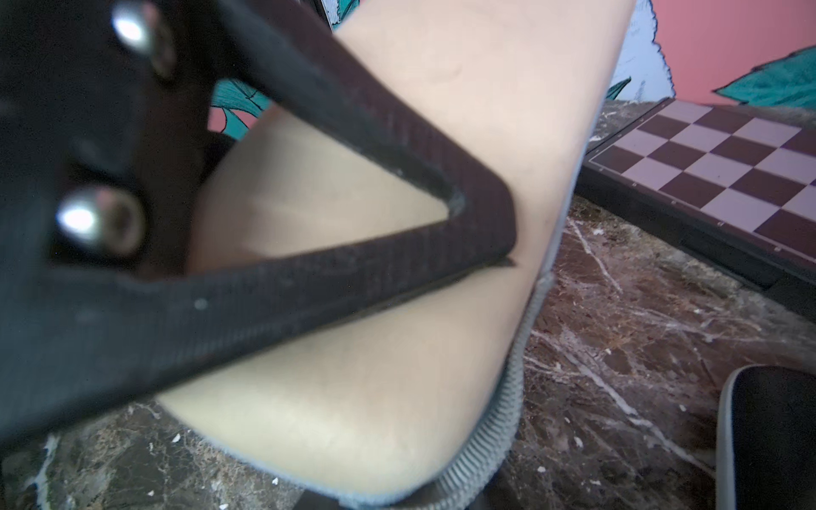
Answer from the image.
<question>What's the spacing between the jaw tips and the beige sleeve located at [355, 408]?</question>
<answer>2.2 in</answer>
